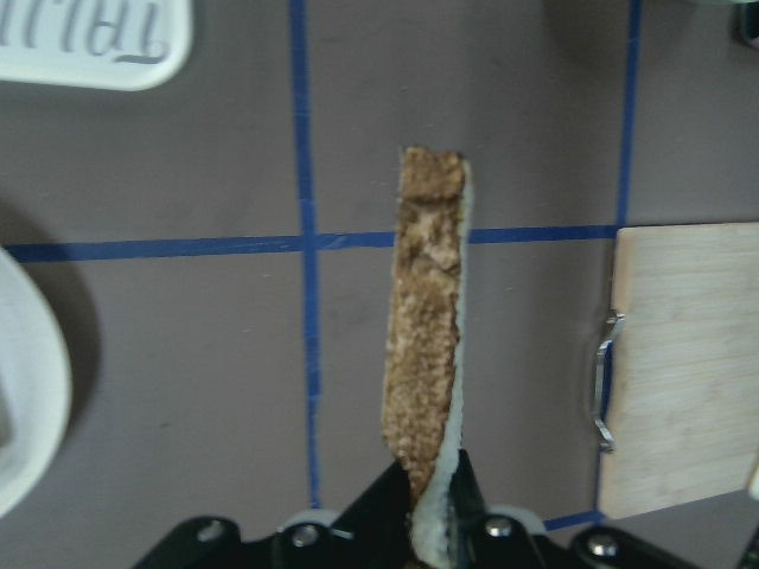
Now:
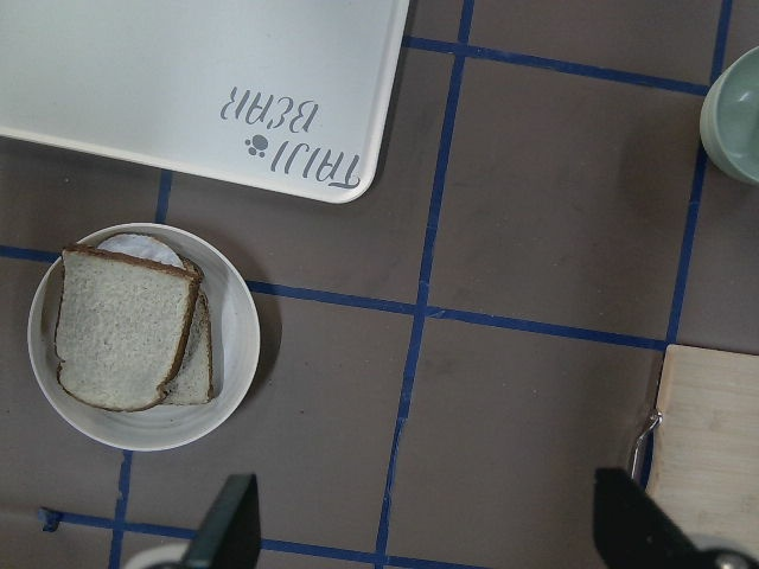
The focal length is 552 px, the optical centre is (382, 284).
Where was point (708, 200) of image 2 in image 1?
[648, 35]
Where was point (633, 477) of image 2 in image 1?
[596, 397]
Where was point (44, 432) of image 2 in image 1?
out of view
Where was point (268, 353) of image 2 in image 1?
[86, 352]
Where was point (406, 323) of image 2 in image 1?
[292, 264]
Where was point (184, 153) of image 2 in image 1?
out of view
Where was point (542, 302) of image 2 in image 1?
[470, 202]
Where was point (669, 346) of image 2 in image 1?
[621, 231]
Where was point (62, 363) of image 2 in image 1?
out of view
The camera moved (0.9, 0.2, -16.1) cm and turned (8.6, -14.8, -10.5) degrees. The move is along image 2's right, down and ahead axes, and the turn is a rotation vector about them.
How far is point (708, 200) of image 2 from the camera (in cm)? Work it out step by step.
In image 1: (648, 35)
Lens distortion: small
With the camera's turn undone = (648, 35) rotated by (-8.6, 14.8, 10.5) degrees = (874, 165)
Parallax in x = 874 - 708 = 166 px
Pixels from centre = 874 - 382 = 492 px
Depth = (focal length * move right - pixels from centre * move ahead) / parallax = (552 * 0.9 - 492 * (-16.1)) / 166 = (496.8 - (-7921.2)) / 166 = 8418 / 166 = 50.7 cm
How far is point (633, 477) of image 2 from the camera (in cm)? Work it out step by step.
In image 1: (596, 397)
Lens distortion: small
With the camera's turn undone = (596, 397) rotated by (-8.6, 14.8, 10.5) degrees = (761, 572)
Parallax in x = 761 - 633 = 128 px
Pixels from centre = 761 - 382 = 379 px
Depth = (focal length * move right - pixels from centre * move ahead) / parallax = (552 * 0.9 - 379 * (-16.1)) / 128 = (496.8 - (-6101.9)) / 128 = 6598.7 / 128 = 51.6 cm
